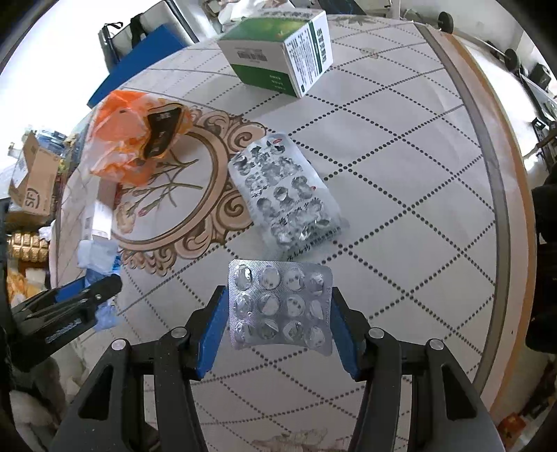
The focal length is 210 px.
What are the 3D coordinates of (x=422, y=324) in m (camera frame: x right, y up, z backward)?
(0.117, -0.070, -0.132)

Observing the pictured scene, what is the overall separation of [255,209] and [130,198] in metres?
0.183

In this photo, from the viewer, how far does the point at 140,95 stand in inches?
5.95

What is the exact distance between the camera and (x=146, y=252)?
21.2cm

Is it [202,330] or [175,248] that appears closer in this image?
[202,330]

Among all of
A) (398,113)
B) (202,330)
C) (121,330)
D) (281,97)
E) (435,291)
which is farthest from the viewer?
(121,330)

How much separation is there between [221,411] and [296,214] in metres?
0.214

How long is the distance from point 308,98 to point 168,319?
0.881 feet

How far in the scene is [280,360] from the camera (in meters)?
0.159

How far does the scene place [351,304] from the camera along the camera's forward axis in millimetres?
151

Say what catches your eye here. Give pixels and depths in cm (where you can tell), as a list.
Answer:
- green box (279, 49)
- blister pack (280, 308)
- table (400, 146): 15.3 cm
- foil strip (285, 195): 17.5 cm

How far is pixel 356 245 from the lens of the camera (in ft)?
0.510

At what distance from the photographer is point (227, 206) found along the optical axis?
190mm

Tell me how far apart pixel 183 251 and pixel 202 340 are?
147 millimetres

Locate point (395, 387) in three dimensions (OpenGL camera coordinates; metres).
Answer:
(0.034, -0.042, -0.042)

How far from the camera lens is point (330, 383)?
14.5 centimetres

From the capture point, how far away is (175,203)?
0.208 meters

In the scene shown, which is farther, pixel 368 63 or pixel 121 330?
pixel 121 330
